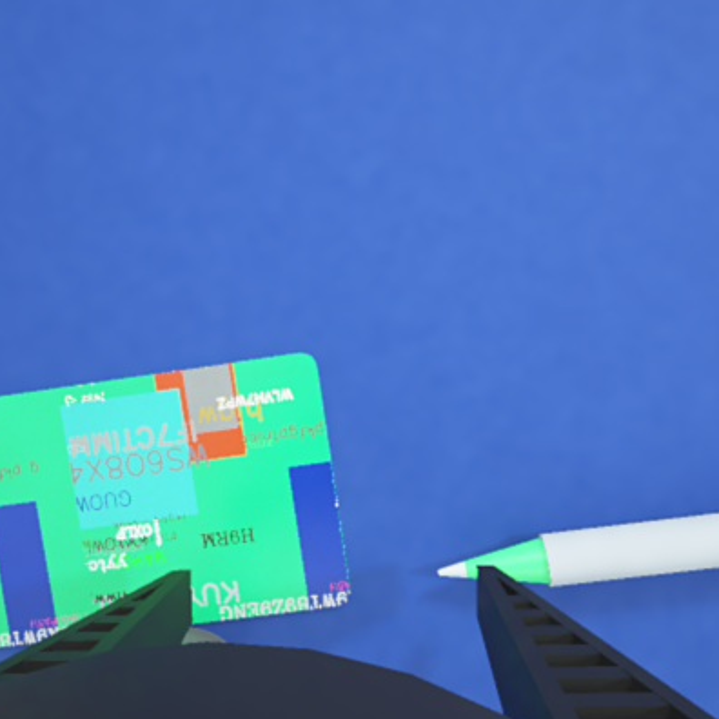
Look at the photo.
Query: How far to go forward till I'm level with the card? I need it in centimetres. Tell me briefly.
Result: I'd say 1.7 cm.
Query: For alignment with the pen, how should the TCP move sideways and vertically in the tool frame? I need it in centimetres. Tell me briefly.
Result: 6.8 cm to the right and 0.8 cm up, roughly.
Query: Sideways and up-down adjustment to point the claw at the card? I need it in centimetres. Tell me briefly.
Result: Move 4.3 cm to the left and 1.3 cm up.
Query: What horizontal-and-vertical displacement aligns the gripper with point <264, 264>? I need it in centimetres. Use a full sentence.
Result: Move the gripper 1.6 cm to the left and 6.3 cm up.
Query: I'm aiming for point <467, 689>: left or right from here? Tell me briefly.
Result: It's right for point <467, 689>.
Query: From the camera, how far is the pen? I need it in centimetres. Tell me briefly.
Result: 12.6 cm or so.
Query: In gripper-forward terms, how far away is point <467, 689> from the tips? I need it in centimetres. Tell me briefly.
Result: It's 1.6 cm.
